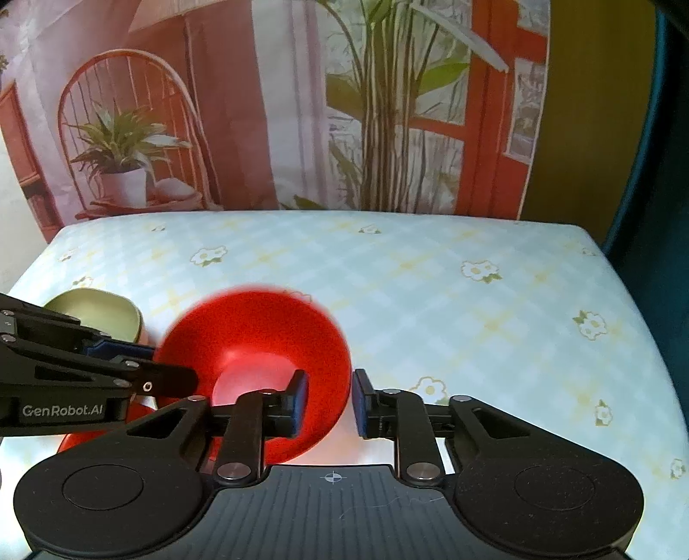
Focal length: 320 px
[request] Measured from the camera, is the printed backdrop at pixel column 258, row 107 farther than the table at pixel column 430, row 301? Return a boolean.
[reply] true
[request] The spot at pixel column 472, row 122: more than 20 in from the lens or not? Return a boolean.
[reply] false
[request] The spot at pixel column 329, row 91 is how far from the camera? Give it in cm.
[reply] 36.8
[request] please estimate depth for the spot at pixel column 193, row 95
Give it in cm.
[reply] 39.1
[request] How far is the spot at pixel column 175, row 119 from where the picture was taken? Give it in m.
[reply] 0.423
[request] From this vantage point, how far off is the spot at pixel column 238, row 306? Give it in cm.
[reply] 18.4
